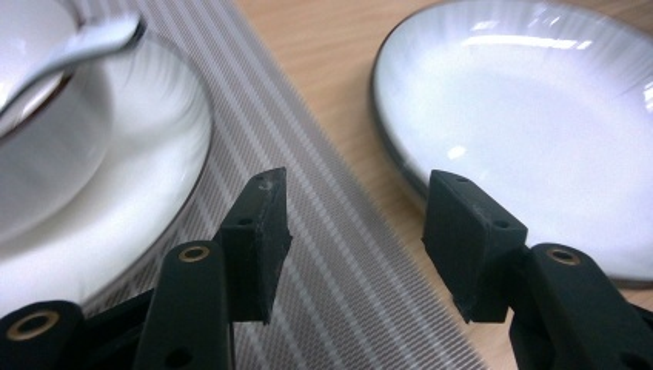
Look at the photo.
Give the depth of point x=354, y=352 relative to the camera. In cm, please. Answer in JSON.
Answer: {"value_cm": 13.2}
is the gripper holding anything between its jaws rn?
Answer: No, there's nothing between the jaws.
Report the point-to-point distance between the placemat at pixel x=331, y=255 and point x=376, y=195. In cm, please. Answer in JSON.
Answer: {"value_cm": 4.0}
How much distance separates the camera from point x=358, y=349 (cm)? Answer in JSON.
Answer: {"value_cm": 13.2}
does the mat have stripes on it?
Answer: Yes, it's striped.
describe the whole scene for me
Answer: A robot gripper's two black jaws are open over a table setting. On the left, a bowl with a utensil in it sits on a white plate on a grey striped placemat. On the right, another white plate with a dark rim sits on a light wood surface.
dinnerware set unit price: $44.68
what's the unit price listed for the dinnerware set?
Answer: $44.68
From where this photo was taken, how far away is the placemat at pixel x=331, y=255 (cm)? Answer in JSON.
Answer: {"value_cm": 15.3}
